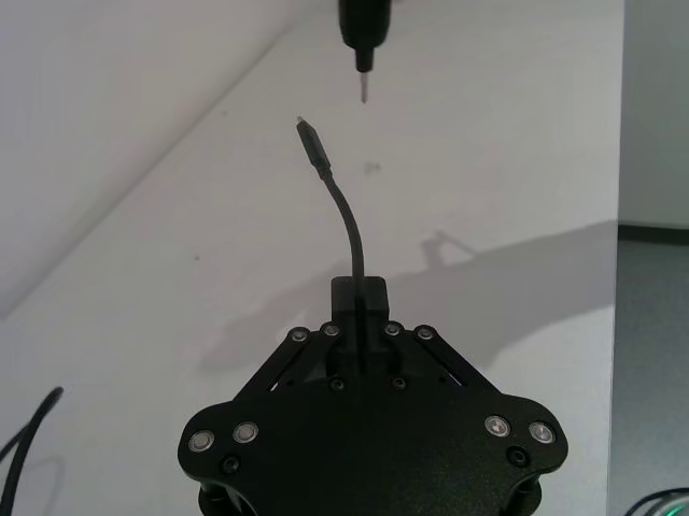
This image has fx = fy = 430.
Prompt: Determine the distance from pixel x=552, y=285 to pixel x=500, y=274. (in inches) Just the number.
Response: 1.4

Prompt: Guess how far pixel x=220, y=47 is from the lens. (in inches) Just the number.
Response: 25.2

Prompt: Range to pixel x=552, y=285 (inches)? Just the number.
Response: 11.2

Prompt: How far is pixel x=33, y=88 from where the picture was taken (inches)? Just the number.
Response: 16.5

